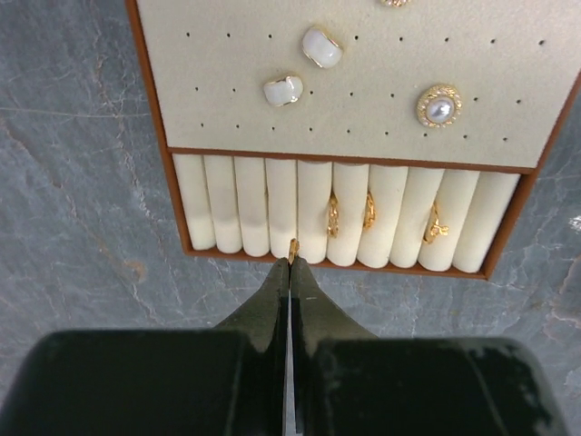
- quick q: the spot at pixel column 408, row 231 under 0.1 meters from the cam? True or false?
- False.
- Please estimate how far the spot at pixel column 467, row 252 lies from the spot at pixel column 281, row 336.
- Close to 127 millimeters.
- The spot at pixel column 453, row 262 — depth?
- I'd say 174 millimeters.
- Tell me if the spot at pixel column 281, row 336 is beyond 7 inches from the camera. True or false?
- False.
